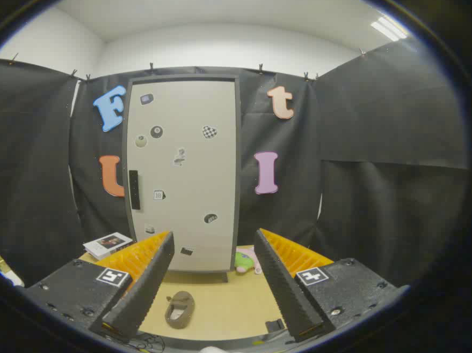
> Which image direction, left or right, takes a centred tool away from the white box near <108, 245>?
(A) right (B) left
(A)
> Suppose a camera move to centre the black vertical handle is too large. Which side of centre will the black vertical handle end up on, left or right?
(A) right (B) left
(A)
